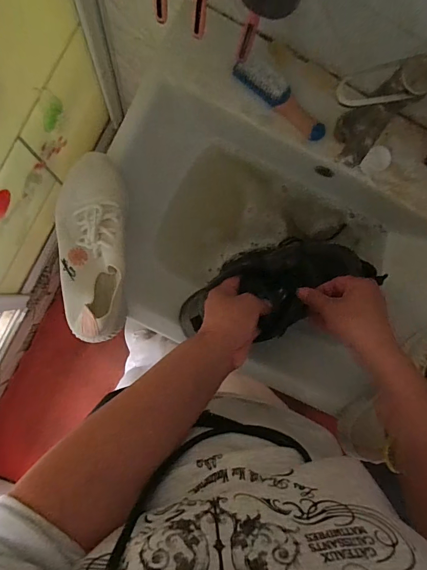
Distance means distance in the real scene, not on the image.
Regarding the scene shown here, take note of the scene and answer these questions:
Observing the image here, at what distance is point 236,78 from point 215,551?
1.861ft

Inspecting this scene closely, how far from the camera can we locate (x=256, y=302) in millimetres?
437

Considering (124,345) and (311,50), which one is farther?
(124,345)

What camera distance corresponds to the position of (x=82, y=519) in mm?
252

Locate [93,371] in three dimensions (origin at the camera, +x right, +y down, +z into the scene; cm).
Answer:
(-43.4, 31.5, 136.9)

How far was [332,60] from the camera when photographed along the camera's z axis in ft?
1.836

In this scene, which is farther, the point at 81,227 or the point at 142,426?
the point at 81,227

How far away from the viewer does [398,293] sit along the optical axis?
70.1 cm

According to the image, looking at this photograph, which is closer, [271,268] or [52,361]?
[271,268]

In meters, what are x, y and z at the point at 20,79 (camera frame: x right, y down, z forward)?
(-0.302, -0.320, 0.589)

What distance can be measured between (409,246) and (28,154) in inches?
28.32

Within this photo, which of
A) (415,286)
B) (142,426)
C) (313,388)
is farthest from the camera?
(415,286)

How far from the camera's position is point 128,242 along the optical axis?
0.642m

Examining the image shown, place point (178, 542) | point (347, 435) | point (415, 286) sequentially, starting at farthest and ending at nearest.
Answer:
point (415, 286)
point (347, 435)
point (178, 542)

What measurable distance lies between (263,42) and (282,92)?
0.315 feet

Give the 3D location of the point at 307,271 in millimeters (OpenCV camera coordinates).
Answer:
(126, -17, 504)

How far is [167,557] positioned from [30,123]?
716mm

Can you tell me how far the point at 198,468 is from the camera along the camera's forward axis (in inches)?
12.05

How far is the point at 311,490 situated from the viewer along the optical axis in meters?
0.259

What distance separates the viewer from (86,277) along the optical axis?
1.659 ft

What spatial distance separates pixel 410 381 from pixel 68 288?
411 millimetres

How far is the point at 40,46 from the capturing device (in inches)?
23.57

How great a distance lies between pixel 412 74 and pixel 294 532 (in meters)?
0.453
